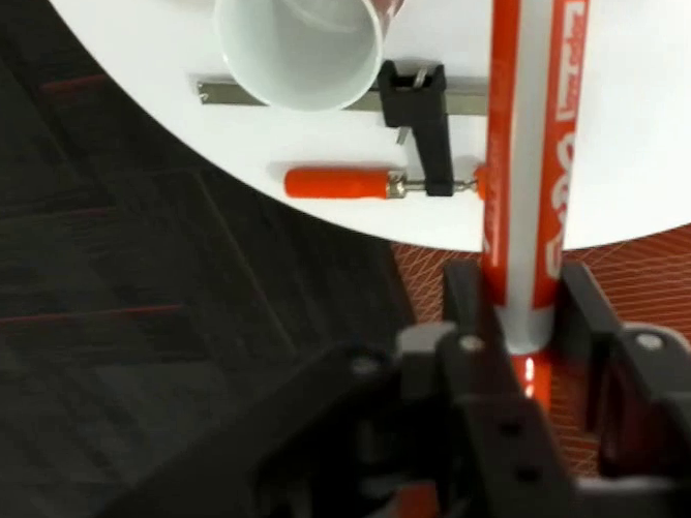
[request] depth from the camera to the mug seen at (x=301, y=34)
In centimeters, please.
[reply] 45.6 cm or so.
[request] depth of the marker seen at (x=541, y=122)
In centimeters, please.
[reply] 13.5 cm or so.
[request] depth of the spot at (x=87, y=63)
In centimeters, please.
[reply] 152.6 cm or so.
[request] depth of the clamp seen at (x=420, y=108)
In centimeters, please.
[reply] 48.6 cm or so.
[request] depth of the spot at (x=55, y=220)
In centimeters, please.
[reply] 190.9 cm or so.
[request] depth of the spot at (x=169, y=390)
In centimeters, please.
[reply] 239.0 cm or so.
